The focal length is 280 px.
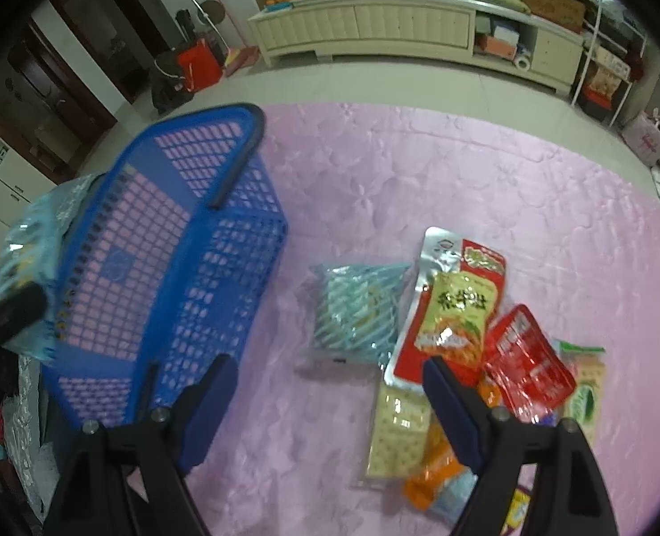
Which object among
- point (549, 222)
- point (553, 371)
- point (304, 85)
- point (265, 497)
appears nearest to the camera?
point (553, 371)

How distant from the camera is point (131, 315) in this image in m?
0.237

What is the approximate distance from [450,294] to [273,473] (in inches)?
8.24

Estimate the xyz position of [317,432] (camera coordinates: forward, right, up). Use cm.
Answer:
(19.0, -1.0, -13.0)

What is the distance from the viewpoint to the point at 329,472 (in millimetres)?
174

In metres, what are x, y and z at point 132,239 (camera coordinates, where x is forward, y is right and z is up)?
(0.231, -0.206, 0.033)

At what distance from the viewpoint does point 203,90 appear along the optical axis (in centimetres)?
140.1

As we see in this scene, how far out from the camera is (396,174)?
0.266 metres

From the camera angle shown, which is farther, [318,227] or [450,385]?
[318,227]

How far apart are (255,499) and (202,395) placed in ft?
0.625

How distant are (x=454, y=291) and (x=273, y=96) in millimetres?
1333

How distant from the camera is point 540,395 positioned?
0.144 m

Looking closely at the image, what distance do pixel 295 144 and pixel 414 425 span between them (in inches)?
12.62

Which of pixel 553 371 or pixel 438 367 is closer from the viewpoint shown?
pixel 438 367

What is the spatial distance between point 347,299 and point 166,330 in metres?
0.121

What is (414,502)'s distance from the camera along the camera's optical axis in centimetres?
12.0

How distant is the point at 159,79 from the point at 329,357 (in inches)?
75.01

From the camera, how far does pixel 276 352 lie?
22.1cm

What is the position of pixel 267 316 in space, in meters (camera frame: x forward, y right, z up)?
(0.235, -0.055, -0.042)

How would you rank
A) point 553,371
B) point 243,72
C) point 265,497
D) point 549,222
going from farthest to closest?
point 243,72 > point 549,222 > point 265,497 > point 553,371

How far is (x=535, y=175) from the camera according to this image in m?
0.234

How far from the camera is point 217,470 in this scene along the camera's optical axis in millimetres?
187

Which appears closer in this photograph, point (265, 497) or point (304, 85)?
point (265, 497)
